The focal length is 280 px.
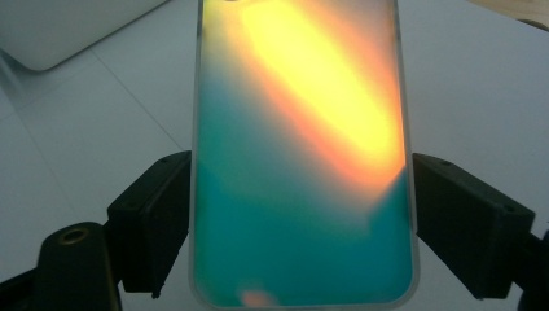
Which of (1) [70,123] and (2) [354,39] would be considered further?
(1) [70,123]

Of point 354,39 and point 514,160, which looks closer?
point 354,39

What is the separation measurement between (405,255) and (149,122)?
0.765ft

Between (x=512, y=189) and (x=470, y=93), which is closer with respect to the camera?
(x=512, y=189)

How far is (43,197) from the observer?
8.88 inches

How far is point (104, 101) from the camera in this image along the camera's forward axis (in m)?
0.27

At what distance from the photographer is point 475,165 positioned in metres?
0.20

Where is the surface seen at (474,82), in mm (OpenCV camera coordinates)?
(166, -60, 231)

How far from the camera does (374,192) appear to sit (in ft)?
0.27

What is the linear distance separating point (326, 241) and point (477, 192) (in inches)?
1.54

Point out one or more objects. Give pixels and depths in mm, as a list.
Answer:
- case (301, 149): 85 mm

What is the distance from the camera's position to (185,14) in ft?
1.05

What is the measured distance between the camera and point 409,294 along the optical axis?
79mm

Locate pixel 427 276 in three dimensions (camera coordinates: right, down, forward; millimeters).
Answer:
(92, 73, 168)

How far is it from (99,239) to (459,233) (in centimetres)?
8.5

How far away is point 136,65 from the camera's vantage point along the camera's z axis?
28.8cm

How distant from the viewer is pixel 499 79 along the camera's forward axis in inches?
9.06
